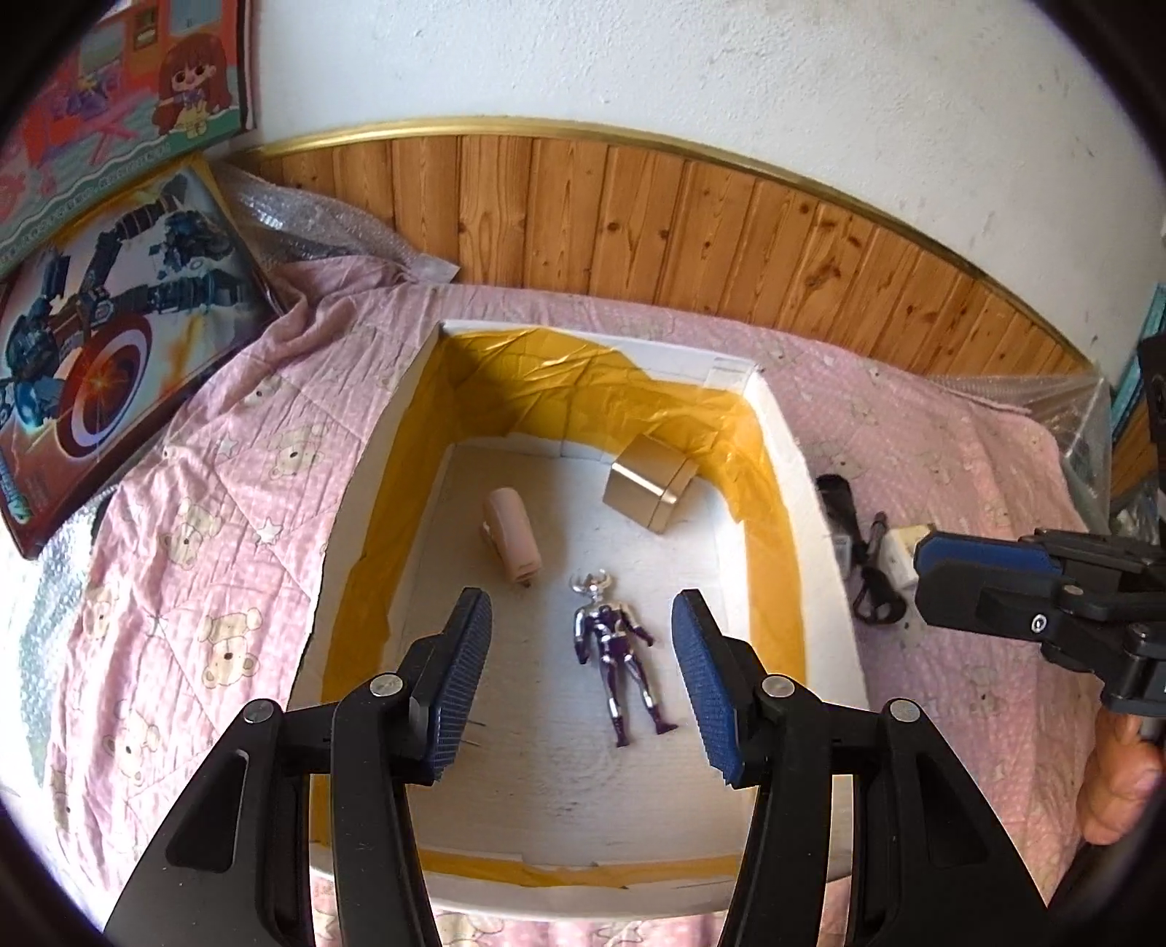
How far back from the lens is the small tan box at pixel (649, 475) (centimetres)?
Around 31.0 cm.
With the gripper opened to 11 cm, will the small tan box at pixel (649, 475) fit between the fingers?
yep
